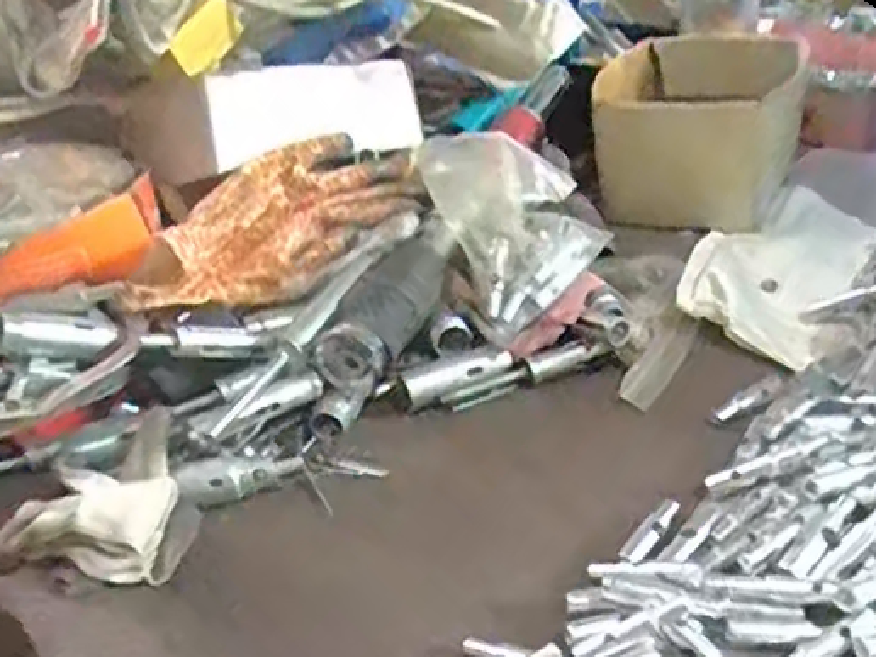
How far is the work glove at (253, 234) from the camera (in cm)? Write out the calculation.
Opposite edges: (124, 309), (347, 137)
True size ≈ 17.6 cm
Apparent size = √((347 − 124)² + (309 − 137)²) = 282 px
Focal length ≈ 960 px
Depth = focal length × true size / apparent size = 960 × 17.6 / 282 = 59.9 cm
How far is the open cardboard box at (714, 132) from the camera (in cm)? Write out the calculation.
Opposite edges: (591, 121), (802, 121)
True size ≈ 16.5 cm
Apparent size = 802 − 591 = 211 px
Depth = focal length × true size / apparent size = 960 × 16.5 / 211 = 75.1 cm
